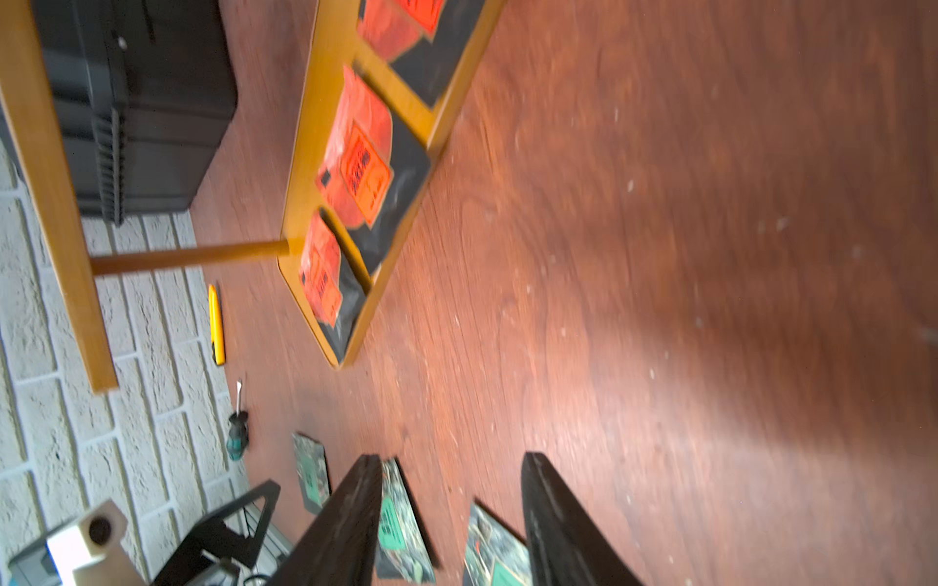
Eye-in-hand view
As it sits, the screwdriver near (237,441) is 23 millimetres tall.
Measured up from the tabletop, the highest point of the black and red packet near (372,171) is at 16 millimetres.
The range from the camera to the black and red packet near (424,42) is 150 millimetres.
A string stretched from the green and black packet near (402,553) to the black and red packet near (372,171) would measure 263 millimetres.
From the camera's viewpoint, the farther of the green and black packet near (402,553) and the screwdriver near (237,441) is the screwdriver.
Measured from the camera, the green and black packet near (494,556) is 189 millimetres away.
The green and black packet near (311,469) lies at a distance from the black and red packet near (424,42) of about 392 millimetres.
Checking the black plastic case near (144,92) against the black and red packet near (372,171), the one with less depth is the black and red packet.
